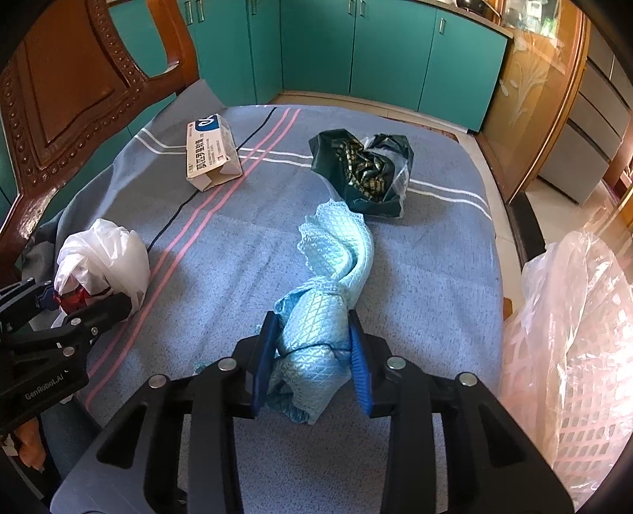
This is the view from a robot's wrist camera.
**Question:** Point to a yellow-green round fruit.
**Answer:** This photo doesn't show any yellow-green round fruit.

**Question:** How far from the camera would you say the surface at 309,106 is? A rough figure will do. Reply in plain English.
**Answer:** The camera sees the surface at 309,106 at a depth of 27 centimeters.

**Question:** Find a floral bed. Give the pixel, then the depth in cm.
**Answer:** This image doesn't seem to have a floral bed in it.

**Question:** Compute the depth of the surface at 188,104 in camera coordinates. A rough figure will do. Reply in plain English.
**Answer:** From the viewpoint of this photo, the surface at 188,104 is 26 centimeters away.

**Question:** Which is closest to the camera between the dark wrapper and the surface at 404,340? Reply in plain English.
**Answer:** Weighing the dark wrapper against the surface at 404,340 for camera distance, the nearer is the surface at 404,340.

